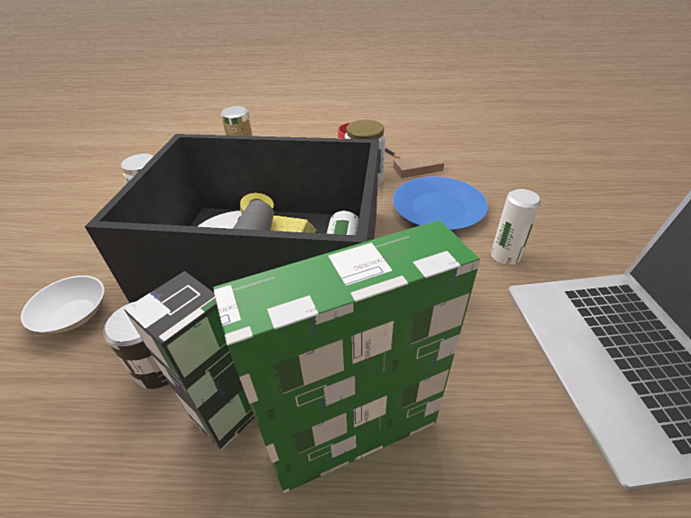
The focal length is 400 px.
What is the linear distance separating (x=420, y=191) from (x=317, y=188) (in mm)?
244

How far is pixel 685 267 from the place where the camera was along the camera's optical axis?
583 millimetres

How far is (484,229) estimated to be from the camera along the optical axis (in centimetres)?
80.7

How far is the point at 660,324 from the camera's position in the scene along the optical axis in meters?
0.604

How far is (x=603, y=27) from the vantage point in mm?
1962

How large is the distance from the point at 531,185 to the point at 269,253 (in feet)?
2.207

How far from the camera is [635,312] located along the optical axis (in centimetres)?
62.4

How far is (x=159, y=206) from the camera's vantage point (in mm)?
719

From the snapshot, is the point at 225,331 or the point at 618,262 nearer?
the point at 225,331

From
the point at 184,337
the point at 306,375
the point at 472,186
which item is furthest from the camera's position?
the point at 472,186

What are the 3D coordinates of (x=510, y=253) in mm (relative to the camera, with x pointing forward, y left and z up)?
(703, -291, 10)

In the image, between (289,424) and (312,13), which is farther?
(312,13)

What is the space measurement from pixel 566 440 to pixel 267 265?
1.474ft

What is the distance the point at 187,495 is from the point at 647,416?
568 mm

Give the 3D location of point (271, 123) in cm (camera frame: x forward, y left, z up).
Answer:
(121.5, 22.6, 41.3)

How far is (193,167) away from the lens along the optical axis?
2.670 ft

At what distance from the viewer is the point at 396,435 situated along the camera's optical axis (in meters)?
0.484
